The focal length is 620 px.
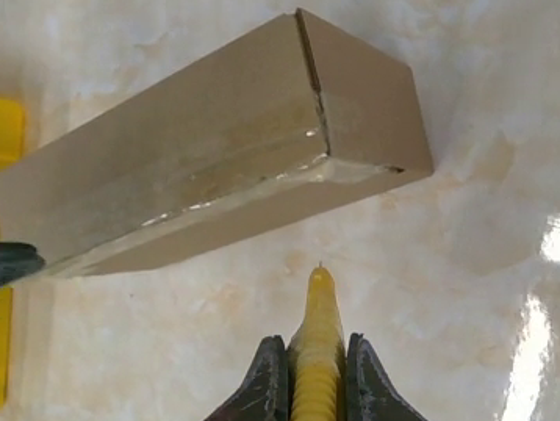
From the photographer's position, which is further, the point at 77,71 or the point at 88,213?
the point at 77,71

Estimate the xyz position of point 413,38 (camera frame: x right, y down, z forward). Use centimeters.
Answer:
(6.1, -7.7, 27.9)

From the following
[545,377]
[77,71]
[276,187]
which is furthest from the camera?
[77,71]

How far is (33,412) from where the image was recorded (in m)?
0.440

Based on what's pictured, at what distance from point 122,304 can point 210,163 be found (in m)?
0.194

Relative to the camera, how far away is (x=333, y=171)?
213 mm

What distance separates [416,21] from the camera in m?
0.278

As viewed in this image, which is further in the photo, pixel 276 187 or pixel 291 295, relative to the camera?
pixel 291 295

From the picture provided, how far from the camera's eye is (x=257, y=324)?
32.7 cm

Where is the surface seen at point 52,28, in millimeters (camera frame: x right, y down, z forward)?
(-147, -118, 428)

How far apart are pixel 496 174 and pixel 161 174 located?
13.7cm

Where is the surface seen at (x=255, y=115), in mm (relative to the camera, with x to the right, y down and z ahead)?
(-8, -32, 212)

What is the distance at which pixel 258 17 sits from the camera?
1.081ft

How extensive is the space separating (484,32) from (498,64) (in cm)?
1.6

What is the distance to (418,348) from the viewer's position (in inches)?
10.75

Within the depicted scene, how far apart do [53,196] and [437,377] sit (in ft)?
0.609

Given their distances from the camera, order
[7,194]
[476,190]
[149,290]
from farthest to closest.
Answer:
[149,290] → [7,194] → [476,190]

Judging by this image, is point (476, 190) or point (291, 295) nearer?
point (476, 190)

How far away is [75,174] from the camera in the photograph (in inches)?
10.44

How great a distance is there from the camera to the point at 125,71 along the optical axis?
38.7cm

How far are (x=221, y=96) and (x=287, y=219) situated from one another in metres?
0.093

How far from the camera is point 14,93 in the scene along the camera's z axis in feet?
1.477

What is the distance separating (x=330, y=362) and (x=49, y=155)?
196mm
